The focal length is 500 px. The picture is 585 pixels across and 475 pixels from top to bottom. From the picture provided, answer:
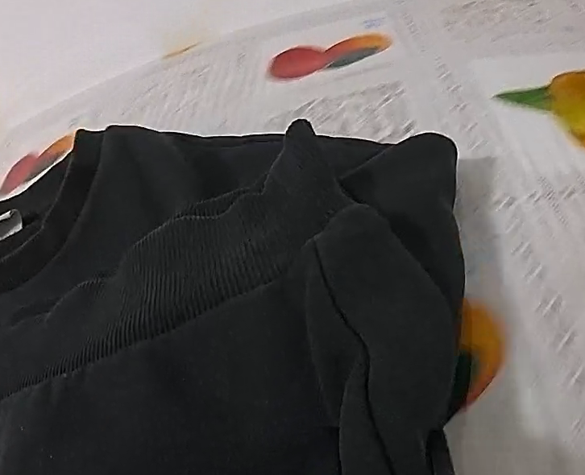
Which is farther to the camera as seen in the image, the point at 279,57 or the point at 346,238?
the point at 279,57

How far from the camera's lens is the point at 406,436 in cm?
9.9

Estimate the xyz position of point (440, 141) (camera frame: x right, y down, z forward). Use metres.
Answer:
(0.057, -0.039, 0.189)

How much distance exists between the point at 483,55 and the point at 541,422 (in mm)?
206

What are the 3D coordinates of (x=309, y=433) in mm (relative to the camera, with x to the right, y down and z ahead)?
(3, 47, 113)

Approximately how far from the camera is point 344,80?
0.27 m

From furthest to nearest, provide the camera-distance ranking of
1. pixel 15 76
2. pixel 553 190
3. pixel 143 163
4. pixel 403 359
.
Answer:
pixel 15 76, pixel 143 163, pixel 553 190, pixel 403 359

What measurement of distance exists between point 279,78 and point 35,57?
25.8cm

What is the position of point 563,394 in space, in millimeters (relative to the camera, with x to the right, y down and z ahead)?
(74, 42, 117)

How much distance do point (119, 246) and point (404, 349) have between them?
127 mm

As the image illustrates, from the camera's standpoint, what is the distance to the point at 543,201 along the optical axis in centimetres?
16.6

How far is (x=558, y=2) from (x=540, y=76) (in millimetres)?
118

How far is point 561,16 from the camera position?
26.8cm

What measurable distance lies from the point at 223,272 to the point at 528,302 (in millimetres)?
94

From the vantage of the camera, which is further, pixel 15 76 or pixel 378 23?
pixel 15 76

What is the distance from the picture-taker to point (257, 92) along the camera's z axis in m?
0.29

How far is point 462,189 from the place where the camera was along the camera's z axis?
18.3 centimetres

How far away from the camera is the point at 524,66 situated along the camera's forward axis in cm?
23.3

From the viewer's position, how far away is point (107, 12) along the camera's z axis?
369 millimetres

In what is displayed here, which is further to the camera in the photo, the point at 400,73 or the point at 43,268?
the point at 400,73

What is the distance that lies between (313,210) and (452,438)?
0.08 m

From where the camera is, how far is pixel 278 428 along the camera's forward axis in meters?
0.12

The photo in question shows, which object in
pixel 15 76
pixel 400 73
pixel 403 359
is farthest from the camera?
pixel 15 76
